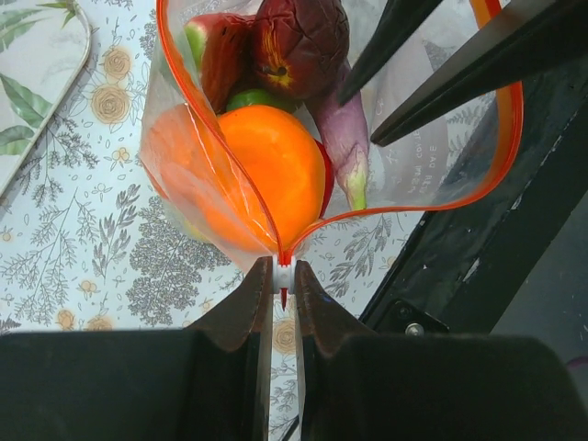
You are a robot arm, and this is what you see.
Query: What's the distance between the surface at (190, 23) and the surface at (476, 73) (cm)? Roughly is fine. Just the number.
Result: 13
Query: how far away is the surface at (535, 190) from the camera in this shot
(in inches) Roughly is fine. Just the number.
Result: 14
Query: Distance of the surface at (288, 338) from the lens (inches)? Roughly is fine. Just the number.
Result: 15
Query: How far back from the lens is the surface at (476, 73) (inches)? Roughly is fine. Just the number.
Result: 4
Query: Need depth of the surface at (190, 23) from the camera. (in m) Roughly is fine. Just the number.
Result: 0.17
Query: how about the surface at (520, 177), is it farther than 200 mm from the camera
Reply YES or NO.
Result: YES
